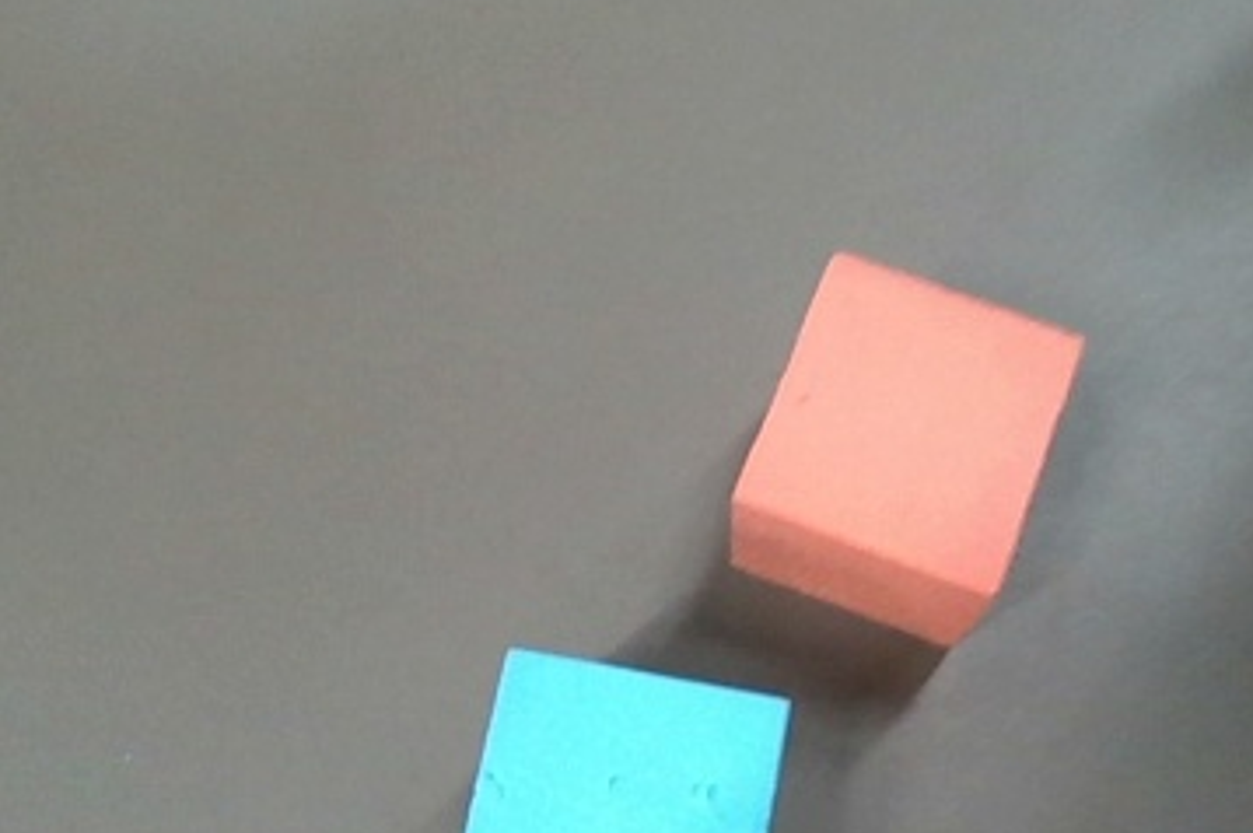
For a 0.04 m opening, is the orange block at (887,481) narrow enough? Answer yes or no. no
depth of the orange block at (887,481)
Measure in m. 0.291 m
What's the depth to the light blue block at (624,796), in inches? 10.9 in
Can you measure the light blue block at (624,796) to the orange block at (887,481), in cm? 8.7 cm
